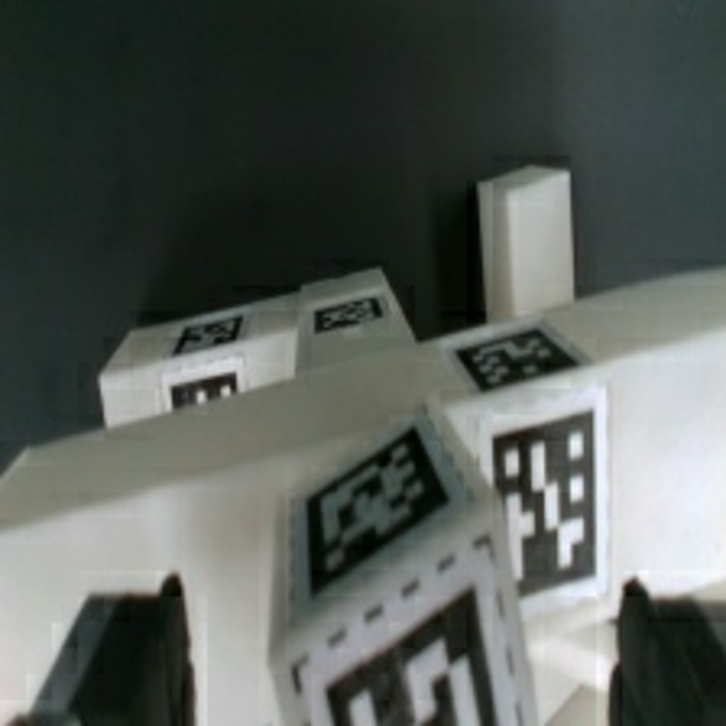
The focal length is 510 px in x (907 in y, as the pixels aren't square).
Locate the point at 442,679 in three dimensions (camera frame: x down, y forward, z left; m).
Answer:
(0.023, 0.065, -0.009)

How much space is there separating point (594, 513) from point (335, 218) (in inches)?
4.43

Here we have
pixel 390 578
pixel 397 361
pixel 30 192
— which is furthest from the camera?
pixel 30 192

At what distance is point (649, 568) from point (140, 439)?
4.18 inches

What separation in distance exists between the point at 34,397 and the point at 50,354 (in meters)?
0.01

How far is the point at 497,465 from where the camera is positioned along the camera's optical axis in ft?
0.32

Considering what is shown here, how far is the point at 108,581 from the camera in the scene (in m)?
0.10

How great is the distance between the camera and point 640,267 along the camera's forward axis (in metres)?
0.20

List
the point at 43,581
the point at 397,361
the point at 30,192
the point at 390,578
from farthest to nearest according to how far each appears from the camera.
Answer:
1. the point at 30,192
2. the point at 397,361
3. the point at 43,581
4. the point at 390,578

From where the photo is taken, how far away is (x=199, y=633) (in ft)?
0.32

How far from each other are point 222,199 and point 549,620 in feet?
0.44

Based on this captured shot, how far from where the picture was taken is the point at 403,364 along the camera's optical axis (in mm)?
115

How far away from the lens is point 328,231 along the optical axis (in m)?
0.19

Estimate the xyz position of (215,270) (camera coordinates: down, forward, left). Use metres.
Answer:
(-0.018, 0.185, 0.055)

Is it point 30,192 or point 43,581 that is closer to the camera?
point 43,581

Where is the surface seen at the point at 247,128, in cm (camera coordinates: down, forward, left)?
(-4.5, 18.0, 4.2)

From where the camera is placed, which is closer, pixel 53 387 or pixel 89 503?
pixel 89 503

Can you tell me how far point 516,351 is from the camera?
0.11m

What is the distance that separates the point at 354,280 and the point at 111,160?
0.09 metres

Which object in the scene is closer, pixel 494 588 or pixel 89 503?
pixel 494 588

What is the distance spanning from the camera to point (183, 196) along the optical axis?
18.1 centimetres

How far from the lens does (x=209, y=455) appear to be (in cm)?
9.9

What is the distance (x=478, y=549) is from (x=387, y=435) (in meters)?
0.03
